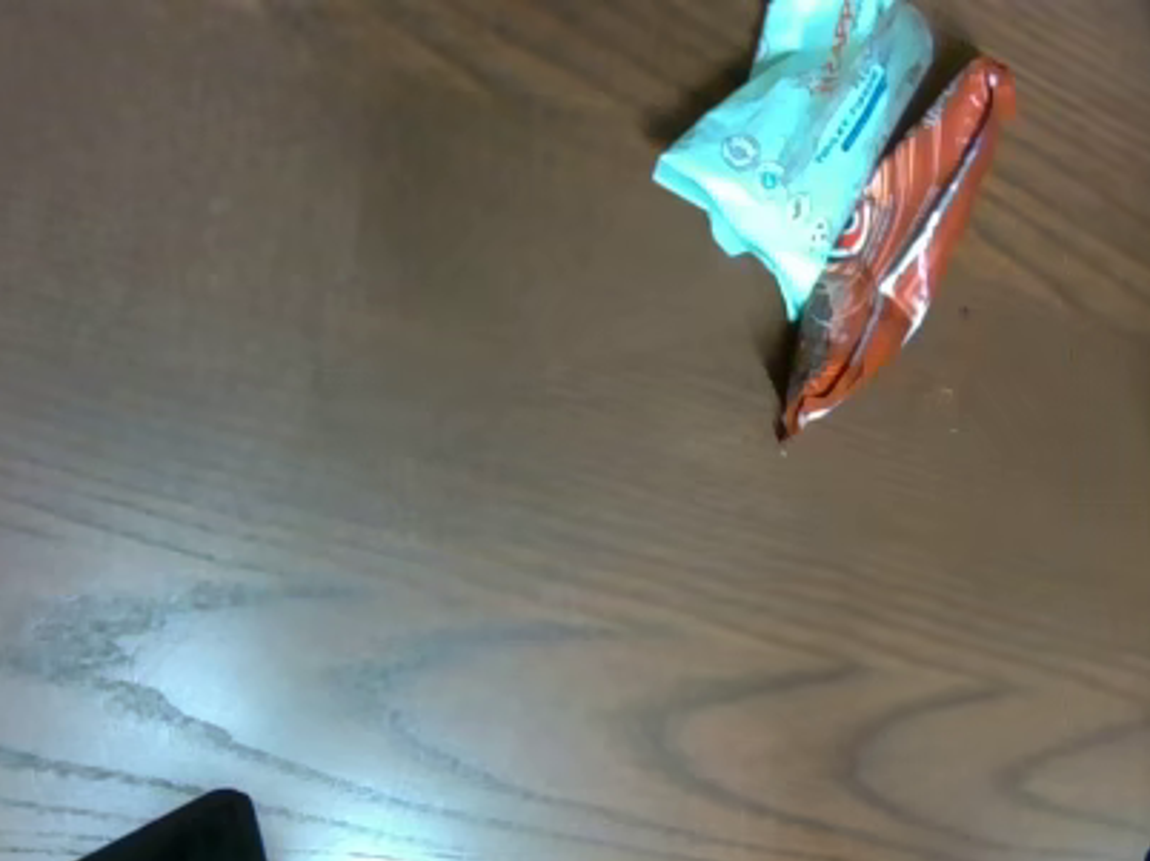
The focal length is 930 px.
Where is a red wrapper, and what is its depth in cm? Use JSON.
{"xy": [871, 301], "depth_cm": 36.6}
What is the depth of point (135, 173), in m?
0.297
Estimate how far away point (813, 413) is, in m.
0.368
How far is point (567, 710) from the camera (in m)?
0.373
